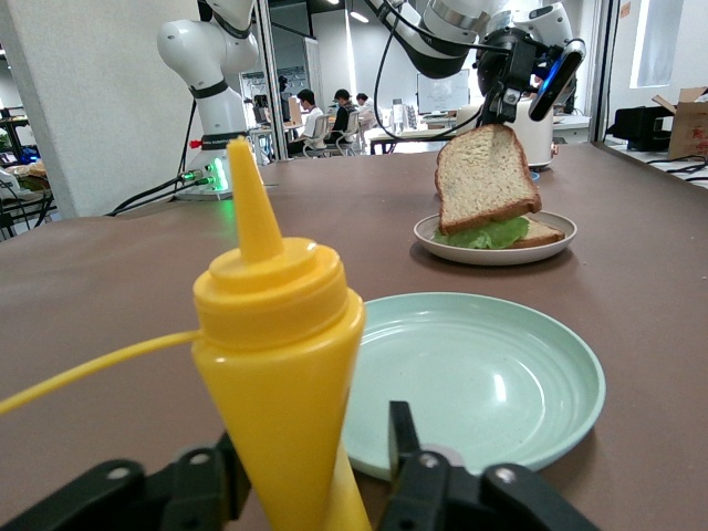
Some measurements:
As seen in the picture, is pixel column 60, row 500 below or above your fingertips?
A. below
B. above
A
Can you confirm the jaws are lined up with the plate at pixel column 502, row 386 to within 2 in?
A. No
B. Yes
A
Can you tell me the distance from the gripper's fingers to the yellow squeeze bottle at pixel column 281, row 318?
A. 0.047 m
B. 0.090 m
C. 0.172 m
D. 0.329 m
B
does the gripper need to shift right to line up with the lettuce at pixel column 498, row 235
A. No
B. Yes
B
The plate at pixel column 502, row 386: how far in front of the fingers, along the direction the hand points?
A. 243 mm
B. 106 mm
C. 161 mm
B
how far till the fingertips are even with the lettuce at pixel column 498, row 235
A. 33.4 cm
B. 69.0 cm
A
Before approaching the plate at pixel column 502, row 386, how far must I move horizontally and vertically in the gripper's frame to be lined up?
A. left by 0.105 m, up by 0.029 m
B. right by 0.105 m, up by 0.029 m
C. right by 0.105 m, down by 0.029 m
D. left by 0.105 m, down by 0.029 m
C
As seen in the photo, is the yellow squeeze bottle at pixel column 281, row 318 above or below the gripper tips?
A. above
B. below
A
